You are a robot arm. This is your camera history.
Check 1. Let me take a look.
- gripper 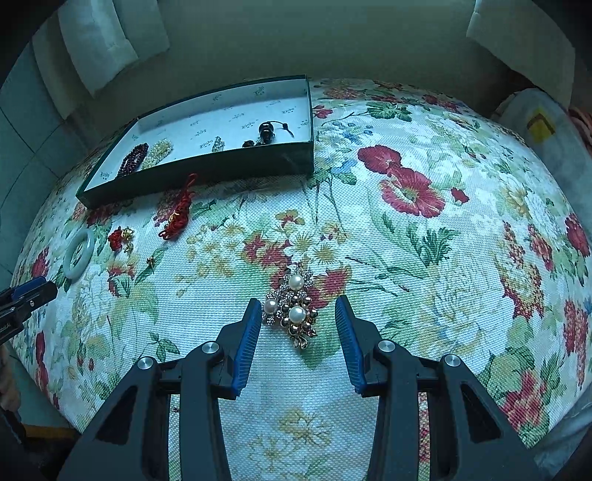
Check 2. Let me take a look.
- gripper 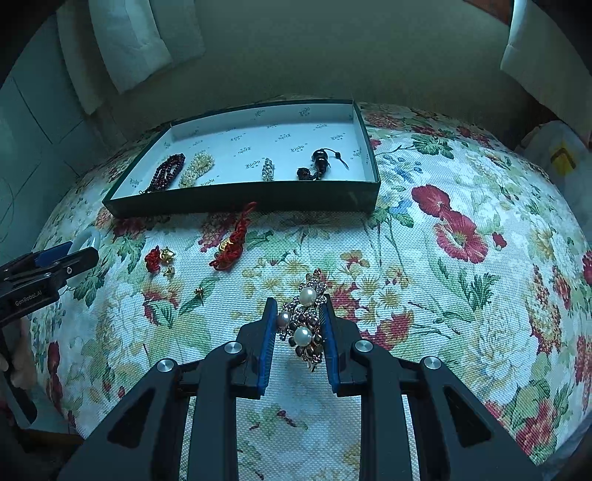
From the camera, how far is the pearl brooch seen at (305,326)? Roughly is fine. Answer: 111 mm
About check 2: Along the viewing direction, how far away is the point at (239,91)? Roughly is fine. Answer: 478 mm
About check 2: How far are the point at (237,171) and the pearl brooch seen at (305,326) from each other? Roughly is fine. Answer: 210 mm
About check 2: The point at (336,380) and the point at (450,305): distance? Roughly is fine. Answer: 128 mm
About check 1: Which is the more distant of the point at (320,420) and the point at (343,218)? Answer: the point at (343,218)
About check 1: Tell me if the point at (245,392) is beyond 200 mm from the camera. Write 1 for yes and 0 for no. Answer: 0
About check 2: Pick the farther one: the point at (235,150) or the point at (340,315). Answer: the point at (235,150)
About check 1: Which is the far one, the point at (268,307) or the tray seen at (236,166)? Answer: the tray seen at (236,166)
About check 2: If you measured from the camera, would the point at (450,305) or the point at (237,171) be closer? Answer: the point at (450,305)
